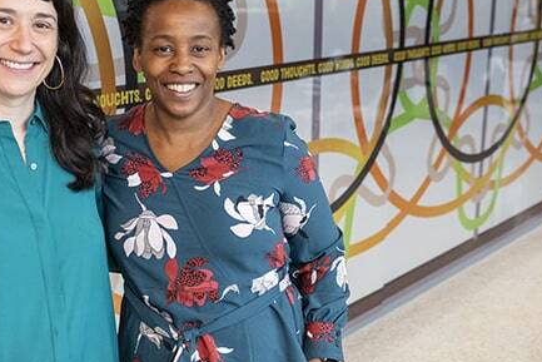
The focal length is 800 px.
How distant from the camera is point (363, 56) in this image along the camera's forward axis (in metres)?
4.23

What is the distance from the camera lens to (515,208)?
6281 millimetres

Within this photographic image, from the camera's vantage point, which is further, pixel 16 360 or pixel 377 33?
pixel 377 33

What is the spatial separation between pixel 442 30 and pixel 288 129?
347 cm

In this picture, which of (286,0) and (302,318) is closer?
(302,318)

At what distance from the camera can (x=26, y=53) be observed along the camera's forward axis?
136 centimetres

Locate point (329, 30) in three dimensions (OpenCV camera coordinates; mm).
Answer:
(281, -733, 3949)

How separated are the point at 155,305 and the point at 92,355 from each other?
0.17 metres

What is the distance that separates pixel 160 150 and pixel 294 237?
14.1 inches

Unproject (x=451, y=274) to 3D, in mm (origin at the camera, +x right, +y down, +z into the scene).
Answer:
(1141, 600, 5253)

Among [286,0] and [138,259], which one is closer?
[138,259]

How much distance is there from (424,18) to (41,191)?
3.69 meters

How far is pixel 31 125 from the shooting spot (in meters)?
1.46

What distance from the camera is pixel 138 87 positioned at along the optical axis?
296cm

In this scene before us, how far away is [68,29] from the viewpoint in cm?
149

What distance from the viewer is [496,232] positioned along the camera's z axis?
5940mm

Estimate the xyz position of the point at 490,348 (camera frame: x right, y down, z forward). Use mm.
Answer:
(1096, 847, 4165)

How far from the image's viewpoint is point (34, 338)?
4.49ft

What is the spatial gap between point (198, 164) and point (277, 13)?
2.12 meters

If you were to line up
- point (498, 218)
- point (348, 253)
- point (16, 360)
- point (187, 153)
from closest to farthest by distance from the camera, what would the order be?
point (16, 360) < point (187, 153) < point (348, 253) < point (498, 218)

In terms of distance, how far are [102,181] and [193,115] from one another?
227mm

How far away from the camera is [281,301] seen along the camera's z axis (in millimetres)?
1656

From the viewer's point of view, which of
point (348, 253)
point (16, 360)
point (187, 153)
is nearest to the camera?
point (16, 360)
